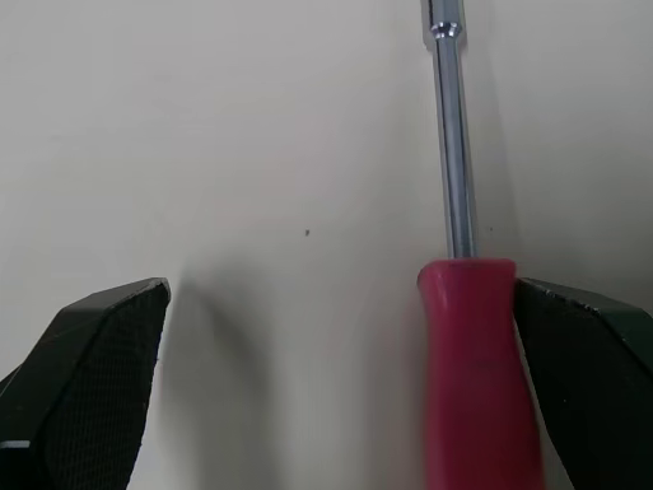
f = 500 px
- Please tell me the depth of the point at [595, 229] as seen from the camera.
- The point at [595, 229] appears at a camera distance of 11.0 cm.
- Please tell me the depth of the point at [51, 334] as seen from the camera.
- The point at [51, 334] appears at a camera distance of 6.6 cm.
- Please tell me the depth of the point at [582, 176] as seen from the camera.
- The point at [582, 176] appears at a camera distance of 11.3 cm.
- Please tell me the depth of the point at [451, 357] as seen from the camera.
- The point at [451, 357] appears at a camera distance of 9.1 cm.
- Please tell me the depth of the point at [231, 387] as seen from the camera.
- The point at [231, 387] appears at a camera distance of 9.9 cm.
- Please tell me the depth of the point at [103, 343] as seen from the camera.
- The point at [103, 343] appears at a camera distance of 6.8 cm.
